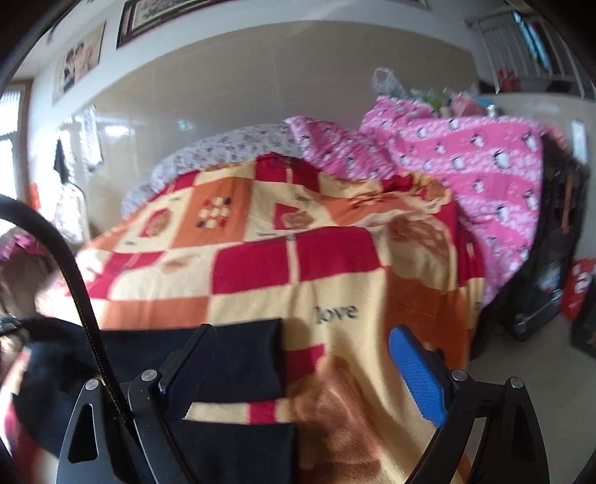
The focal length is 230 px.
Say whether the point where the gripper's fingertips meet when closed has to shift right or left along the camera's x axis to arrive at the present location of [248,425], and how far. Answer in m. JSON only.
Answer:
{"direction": "left", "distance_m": 0.047}

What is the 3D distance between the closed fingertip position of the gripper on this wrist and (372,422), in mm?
120

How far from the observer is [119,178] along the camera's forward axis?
1169 mm

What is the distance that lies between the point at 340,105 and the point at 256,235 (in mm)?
1040

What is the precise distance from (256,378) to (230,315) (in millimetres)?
120

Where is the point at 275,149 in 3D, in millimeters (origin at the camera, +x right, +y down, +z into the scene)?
(-105, -498, 906)

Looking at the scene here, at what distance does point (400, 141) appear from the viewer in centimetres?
85.6

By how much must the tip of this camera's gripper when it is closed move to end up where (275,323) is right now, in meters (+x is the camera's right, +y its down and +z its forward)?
(-0.030, 0.035, 0.144)

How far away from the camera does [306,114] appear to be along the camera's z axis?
1.134 metres

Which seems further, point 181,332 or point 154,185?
point 154,185

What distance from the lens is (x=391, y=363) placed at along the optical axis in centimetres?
20.6

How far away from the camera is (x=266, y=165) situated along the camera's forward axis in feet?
2.779

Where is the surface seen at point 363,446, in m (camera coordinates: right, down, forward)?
(0.052, 0.149, 0.139)

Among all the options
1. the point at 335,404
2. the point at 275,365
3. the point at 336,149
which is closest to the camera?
the point at 335,404

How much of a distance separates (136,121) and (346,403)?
69.38 inches

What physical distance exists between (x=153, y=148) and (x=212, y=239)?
1060 mm

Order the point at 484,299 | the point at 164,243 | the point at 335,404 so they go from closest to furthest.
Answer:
the point at 335,404, the point at 484,299, the point at 164,243

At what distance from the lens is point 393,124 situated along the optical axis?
0.870 m

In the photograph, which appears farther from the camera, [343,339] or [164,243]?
[164,243]

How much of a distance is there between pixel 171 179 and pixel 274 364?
3.400ft

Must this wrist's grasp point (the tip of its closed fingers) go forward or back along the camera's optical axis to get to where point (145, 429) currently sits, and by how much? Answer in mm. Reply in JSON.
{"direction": "back", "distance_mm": 87}

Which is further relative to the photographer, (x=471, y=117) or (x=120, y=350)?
(x=471, y=117)

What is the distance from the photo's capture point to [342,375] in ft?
0.681

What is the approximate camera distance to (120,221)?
129.4 centimetres

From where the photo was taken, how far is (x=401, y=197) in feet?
2.363

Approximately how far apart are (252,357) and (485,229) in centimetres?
63.8

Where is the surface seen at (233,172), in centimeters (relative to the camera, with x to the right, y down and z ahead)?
(-25.7, -35.9, 82.4)
